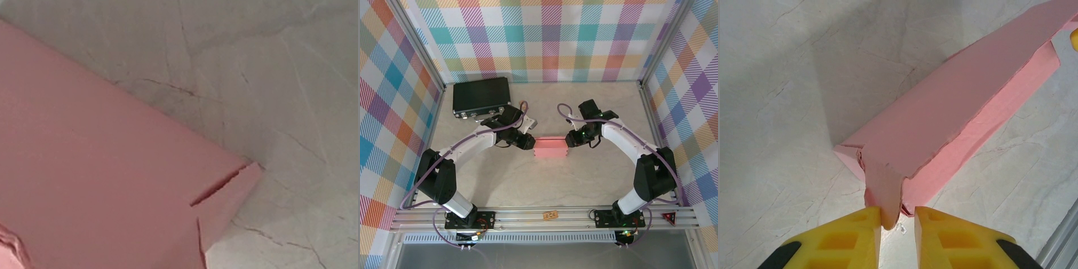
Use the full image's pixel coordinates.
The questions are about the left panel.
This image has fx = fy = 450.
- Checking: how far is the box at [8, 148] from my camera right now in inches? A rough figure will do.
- Around 4 in.
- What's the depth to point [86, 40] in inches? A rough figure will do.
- Looks like 8 in.
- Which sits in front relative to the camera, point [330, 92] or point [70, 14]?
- Point [330, 92] is nearer the lens.
